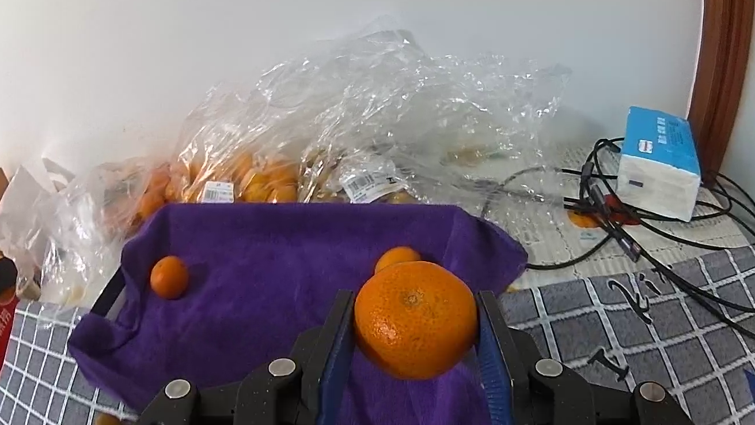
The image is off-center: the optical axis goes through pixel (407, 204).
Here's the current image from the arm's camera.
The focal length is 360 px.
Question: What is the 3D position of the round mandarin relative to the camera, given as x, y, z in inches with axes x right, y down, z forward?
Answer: (0.0, 1.3, 3.8)

